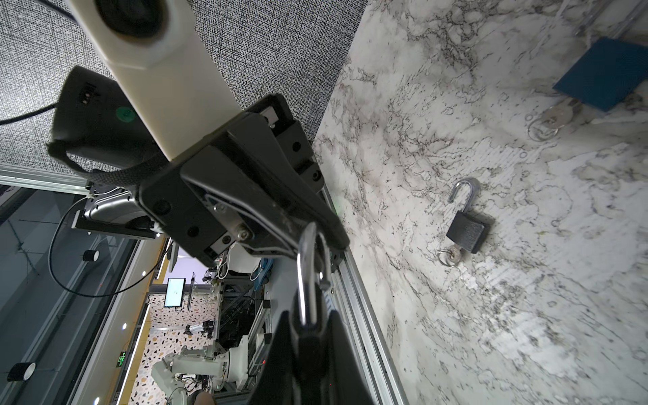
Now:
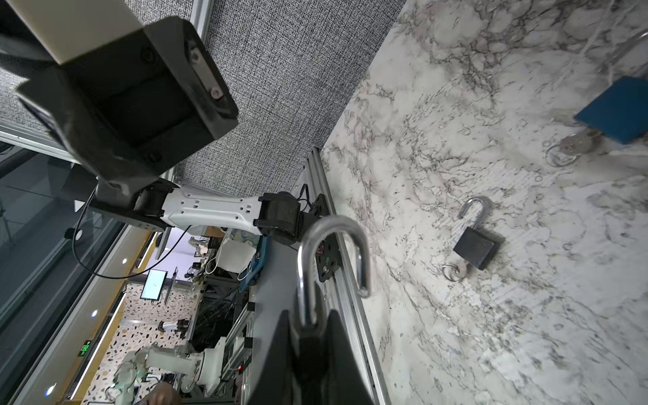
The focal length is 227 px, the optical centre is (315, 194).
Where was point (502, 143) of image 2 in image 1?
[485, 120]
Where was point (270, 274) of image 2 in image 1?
[279, 271]
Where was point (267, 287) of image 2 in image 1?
[279, 284]
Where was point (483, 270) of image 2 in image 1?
[477, 253]
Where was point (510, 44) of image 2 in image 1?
[486, 12]
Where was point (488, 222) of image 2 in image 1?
[477, 204]
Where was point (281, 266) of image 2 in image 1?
[289, 264]
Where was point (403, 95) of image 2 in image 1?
[385, 77]
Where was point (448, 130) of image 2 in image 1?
[431, 111]
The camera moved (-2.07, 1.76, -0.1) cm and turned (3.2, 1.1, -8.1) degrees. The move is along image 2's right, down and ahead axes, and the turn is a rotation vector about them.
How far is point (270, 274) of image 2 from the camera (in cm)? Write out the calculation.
Match in image 1: (279, 271)
Lens distortion: small
Without the rotation = (279, 271) rotated by (-3.2, -1.1, 8.1) degrees = (262, 279)
Disparity in x = 262 - 270 = -8 px, too small to triangulate
Depth by eye: about 75.3 cm
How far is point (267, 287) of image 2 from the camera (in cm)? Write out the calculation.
Match in image 1: (279, 284)
Lens distortion: small
Without the rotation = (279, 284) rotated by (-3.2, -1.1, 8.1) degrees = (260, 293)
Disparity in x = 260 - 267 = -7 px, too small to triangulate
Depth by eye: about 74.1 cm
